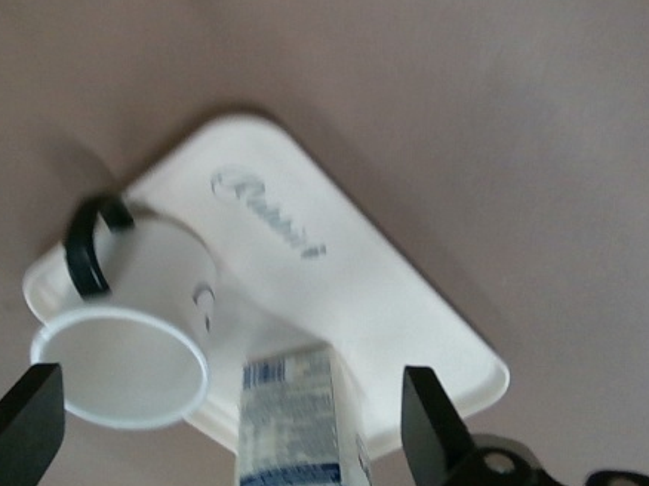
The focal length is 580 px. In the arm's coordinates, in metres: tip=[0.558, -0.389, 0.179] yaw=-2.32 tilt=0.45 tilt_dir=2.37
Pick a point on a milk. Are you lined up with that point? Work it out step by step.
Milk: at (294, 448)
Where the gripper would land: (251, 125)
Offset right in the picture: about 0.023 m
Offset up in the picture: about -0.173 m
Picture right, in the arm's axes = (cos(yaw), sin(yaw)) = (cos(-2.32), sin(-2.32)) = (-0.681, -0.732)
Picture up, in the arm's axes = (-sin(yaw), cos(yaw)) = (0.732, -0.681)
Move = offset right * picture right + offset up * picture up = 0.023 * (-0.681, -0.732) + (-0.173) * (0.732, -0.681) = (-0.142, 0.101) m
Target = tip + move = (0.558, -0.389) + (-0.142, 0.101) = (0.416, -0.288) m
Distance to move = sqrt((-0.142)^2 + 0.101^2) = 0.174 m
Lined up (within 0.02 m)? 0.174 >= 0.02, so no
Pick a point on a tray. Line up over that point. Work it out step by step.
Tray: at (383, 292)
Where the gripper would land: (251, 125)
Offset right in the picture: about 0.085 m
Offset up in the picture: about -0.127 m
Picture right, in the arm's axes = (cos(yaw), sin(yaw)) = (cos(-2.32), sin(-2.32)) = (-0.681, -0.732)
Picture up, in the arm's axes = (-sin(yaw), cos(yaw)) = (0.732, -0.681)
Move = offset right * picture right + offset up * picture up = 0.085 * (-0.681, -0.732) + (-0.127) * (0.732, -0.681) = (-0.151, 0.024) m
Target = tip + move = (0.558, -0.389) + (-0.151, 0.024) = (0.407, -0.365) m
Distance to move = sqrt((-0.151)^2 + 0.024^2) = 0.153 m
Lined up before moving (within 0.02 m)? 0.153 >= 0.02, so no
